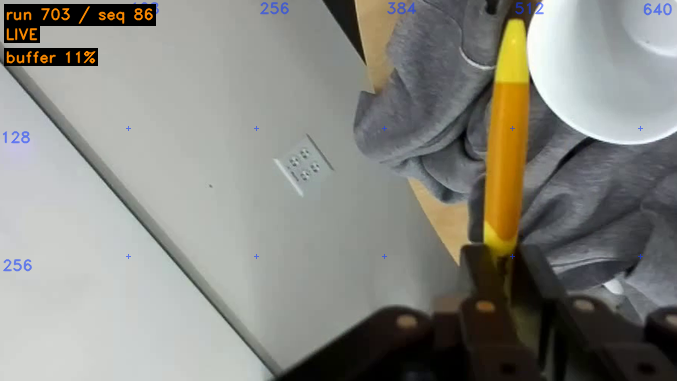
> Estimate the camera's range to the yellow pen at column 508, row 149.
Roughly 0.16 m.
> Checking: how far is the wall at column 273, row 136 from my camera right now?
I'd estimate 1.50 m.
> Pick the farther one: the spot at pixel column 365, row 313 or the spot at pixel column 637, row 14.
The spot at pixel column 365, row 313 is further away.
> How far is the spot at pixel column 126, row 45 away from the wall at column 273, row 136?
Close to 0.39 m.
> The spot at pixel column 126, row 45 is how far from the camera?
That's 1.38 m.
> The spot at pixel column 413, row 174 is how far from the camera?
Roughly 0.56 m.
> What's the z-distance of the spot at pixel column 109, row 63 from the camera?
Estimated at 1.37 m.
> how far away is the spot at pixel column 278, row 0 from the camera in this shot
Approximately 1.53 m.
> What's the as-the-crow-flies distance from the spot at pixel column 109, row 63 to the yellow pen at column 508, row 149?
roughly 1.36 m
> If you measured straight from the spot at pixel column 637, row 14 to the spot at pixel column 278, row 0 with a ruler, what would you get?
1.31 m
